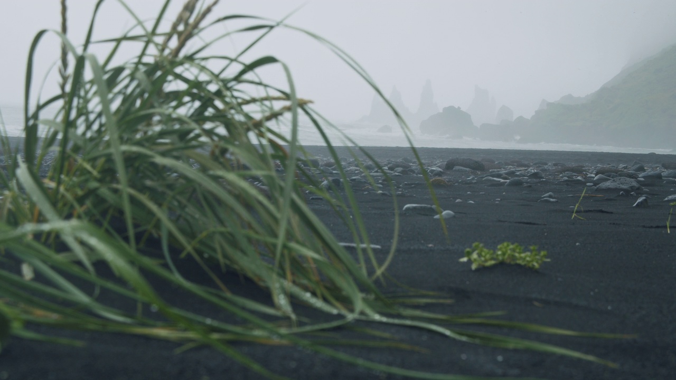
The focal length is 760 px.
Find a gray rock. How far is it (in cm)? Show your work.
Location: (619, 184)
Edges: (596, 187), (639, 184)
Span in the image = √((639 - 596)² + (187 - 184)²) = 43 px
Actual span ≈ 22.5 cm
Depth = focal length · actual span / span in the image = 760 · 22.5 / 43 = 397.7 cm
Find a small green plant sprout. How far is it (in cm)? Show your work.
Location: (504, 255)
Edges: (460, 259), (549, 259)
Span in the image = 549 - 460 = 89 px
Actual span ≈ 23.2 cm
Depth = focal length · actual span / span in the image = 760 · 23.2 / 89 = 198.1 cm
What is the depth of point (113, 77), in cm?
171.8
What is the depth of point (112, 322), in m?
1.485
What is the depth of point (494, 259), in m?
2.000
